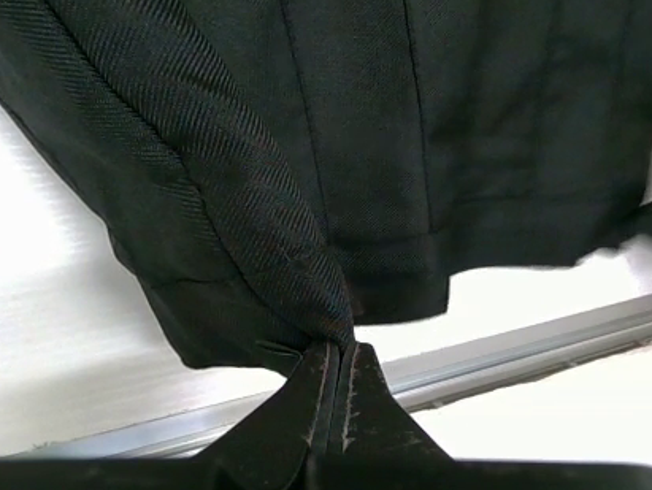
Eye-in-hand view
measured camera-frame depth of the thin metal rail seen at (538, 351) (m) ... 0.329
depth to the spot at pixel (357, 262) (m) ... 0.262
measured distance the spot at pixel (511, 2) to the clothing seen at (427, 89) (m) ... 0.051
